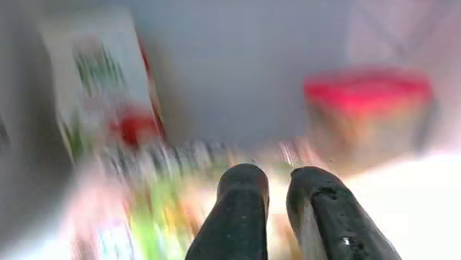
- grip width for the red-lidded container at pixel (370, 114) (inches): 4.0
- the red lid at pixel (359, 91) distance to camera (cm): 28.2
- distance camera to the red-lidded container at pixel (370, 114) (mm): 272
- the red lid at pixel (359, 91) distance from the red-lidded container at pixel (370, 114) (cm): 2.4
